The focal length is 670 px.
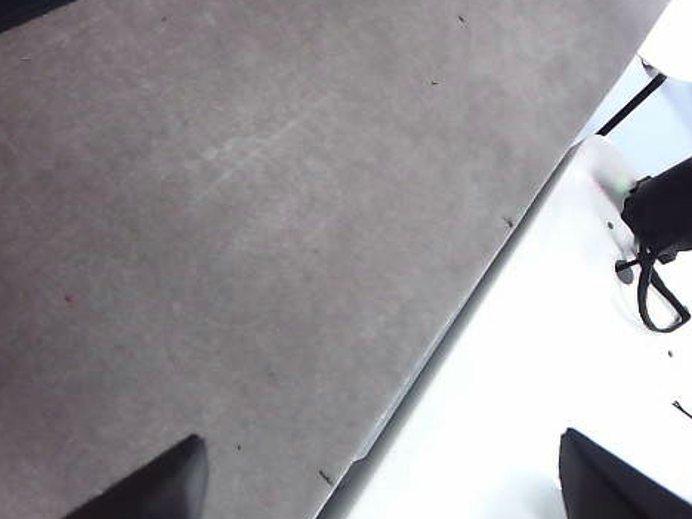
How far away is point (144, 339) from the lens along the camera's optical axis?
11.76 inches

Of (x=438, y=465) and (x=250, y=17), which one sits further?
(x=250, y=17)

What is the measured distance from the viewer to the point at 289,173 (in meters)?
0.369

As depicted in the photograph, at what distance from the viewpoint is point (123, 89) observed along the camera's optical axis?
337 mm

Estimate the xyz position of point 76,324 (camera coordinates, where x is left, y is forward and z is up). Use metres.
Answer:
(0.112, 0.287, -0.027)

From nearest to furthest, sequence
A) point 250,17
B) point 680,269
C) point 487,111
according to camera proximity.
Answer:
point 250,17 → point 487,111 → point 680,269

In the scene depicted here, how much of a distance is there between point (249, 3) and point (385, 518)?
29.3 centimetres

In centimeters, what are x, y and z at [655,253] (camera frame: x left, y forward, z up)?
(-23.2, 49.3, 0.5)

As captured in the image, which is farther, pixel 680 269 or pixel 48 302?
pixel 680 269

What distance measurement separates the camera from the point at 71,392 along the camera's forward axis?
277 mm

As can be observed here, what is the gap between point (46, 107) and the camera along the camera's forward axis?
12.38 inches

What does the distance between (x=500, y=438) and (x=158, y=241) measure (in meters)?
0.217

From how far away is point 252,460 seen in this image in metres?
0.303

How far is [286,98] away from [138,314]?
15.4cm

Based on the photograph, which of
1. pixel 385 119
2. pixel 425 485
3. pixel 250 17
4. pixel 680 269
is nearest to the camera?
pixel 425 485

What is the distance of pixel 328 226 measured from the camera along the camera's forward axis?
370 mm

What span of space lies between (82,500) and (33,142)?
0.505 ft

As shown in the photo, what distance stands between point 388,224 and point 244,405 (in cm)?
14.0

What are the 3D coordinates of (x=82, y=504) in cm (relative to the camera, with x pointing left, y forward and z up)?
(10.2, 26.4, -9.5)

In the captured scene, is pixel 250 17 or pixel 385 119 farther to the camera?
pixel 385 119

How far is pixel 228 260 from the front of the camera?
332mm

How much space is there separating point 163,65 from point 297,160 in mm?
82

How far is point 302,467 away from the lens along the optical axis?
313mm
